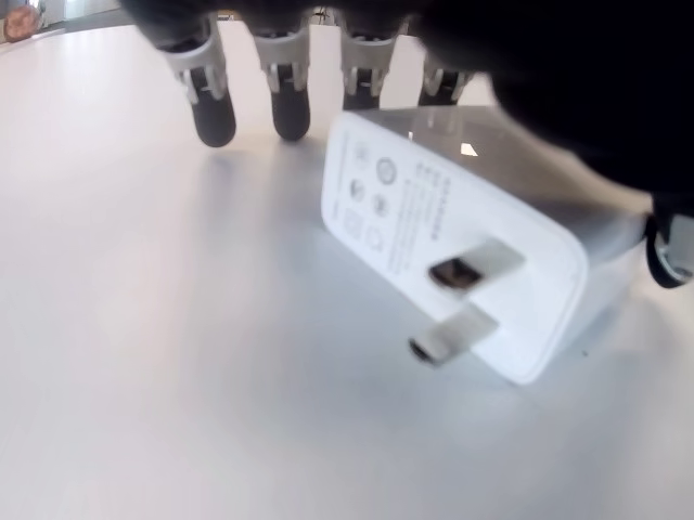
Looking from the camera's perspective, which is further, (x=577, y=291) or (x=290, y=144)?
(x=290, y=144)

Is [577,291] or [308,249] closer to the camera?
[577,291]

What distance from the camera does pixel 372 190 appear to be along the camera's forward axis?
8.4 cm

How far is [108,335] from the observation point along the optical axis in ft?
0.228

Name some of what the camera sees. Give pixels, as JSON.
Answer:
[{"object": "white charger", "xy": [455, 255]}]

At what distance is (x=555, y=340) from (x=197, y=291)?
6.2 centimetres

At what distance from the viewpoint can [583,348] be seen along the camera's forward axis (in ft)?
0.264

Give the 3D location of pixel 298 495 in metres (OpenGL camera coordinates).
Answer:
(-0.006, -0.030, -0.053)

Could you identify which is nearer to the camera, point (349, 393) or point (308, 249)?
point (349, 393)

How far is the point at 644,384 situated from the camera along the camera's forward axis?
0.243ft

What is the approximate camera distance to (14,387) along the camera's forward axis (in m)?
0.056

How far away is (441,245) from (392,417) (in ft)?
0.096

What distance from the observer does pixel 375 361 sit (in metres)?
0.073

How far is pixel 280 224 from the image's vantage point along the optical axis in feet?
0.336

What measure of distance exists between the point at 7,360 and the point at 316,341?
5.8 cm

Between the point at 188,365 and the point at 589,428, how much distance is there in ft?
0.223

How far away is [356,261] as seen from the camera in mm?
94

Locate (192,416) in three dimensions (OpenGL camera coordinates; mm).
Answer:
(-22, -22, -60)
